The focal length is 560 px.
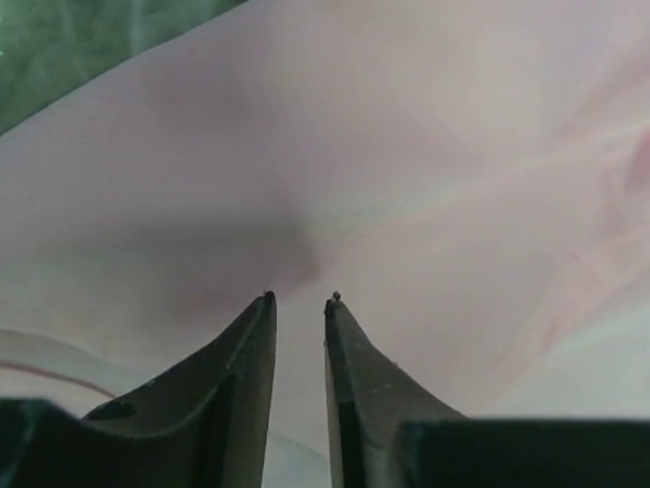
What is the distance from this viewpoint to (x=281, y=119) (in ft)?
0.42

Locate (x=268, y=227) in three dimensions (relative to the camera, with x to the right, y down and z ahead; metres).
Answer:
(-0.014, -0.004, 0.138)

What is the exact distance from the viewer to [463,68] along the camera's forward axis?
0.536ft

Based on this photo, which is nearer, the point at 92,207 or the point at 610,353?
the point at 92,207

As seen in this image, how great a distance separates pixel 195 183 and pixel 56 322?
0.04 metres

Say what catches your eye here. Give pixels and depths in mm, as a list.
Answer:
- pink cloth (437, 156): 152 mm

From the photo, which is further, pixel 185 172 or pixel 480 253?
pixel 480 253

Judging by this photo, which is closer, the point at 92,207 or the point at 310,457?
the point at 92,207

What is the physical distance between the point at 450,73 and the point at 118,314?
4.45 inches

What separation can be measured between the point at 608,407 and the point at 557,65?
0.19 metres

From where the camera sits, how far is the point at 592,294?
234 mm

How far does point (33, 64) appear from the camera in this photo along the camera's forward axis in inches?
4.76

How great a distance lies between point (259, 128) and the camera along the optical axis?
12.7 cm

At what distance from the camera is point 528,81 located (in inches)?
6.88

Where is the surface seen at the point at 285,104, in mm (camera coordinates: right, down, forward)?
(-9, -32, 127)

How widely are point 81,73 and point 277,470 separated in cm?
15.1

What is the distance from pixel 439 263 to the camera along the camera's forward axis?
189mm

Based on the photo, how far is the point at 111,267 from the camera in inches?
4.96
